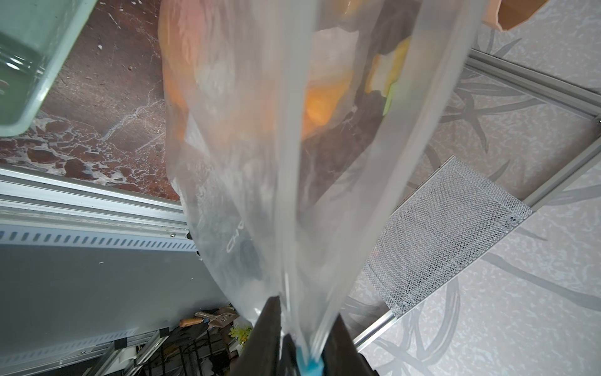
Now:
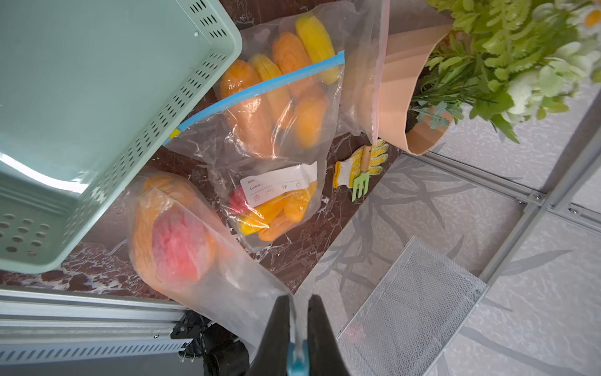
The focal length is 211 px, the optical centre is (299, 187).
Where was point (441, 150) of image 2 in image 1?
[509, 52]
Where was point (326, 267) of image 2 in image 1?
[342, 188]
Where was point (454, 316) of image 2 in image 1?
[478, 241]
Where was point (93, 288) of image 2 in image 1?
[94, 177]
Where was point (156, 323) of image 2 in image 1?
[171, 223]
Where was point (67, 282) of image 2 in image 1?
[61, 167]
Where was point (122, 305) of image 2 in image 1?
[131, 201]
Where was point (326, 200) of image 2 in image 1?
[354, 109]
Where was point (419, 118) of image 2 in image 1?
out of view
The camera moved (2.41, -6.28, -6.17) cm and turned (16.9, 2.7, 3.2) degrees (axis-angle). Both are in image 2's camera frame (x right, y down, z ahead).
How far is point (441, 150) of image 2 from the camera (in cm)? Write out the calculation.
Match in image 1: (509, 52)
Lens distortion: small, but non-square pixels can throw off triangulation
Depth by eye ~ 70.0 cm
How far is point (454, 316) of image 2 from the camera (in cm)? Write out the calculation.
Match in image 1: (478, 241)
Lens distortion: small, but non-square pixels can throw off triangulation
Depth by eye ~ 52.7 cm
